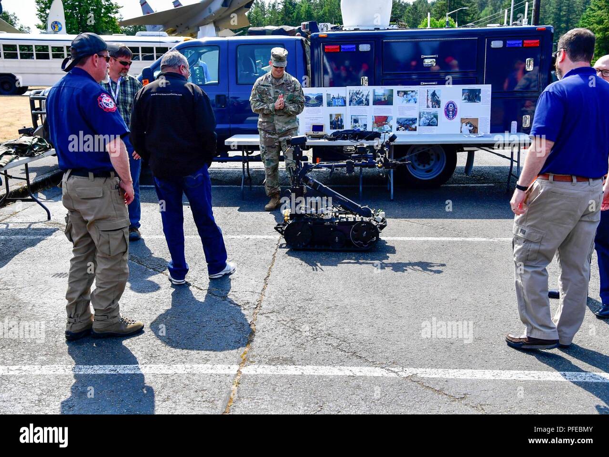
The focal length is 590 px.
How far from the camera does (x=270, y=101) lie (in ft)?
27.1

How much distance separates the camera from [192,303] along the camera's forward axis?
17.2 ft

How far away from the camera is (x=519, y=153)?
930 cm

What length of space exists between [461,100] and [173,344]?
6516mm

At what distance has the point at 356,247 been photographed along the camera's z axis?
660 cm

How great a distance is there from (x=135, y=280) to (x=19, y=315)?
1143 millimetres

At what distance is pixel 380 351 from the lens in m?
4.28

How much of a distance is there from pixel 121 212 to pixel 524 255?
9.66ft

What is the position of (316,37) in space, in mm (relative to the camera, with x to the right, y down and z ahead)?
(198, -3055, 9476)

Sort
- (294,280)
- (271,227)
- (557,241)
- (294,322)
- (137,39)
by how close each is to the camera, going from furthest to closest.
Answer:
1. (137,39)
2. (271,227)
3. (294,280)
4. (294,322)
5. (557,241)

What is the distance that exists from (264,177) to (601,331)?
24.4ft

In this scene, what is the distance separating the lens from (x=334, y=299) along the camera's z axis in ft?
17.3

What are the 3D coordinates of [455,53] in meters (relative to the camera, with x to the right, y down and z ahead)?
(2.39, -2.77, 9.38)

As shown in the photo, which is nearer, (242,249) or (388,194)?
(242,249)

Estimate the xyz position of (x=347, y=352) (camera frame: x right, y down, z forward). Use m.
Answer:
(0.31, 0.89, 4.26)

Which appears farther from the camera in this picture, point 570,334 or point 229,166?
point 229,166

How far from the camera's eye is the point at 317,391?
372cm

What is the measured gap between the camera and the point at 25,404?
12.0ft

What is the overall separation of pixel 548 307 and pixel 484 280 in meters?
1.52

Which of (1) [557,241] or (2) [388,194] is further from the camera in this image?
(2) [388,194]

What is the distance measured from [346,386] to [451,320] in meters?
1.40

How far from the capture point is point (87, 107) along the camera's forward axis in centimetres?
421

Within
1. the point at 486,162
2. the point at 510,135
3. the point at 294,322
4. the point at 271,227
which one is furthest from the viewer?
the point at 486,162
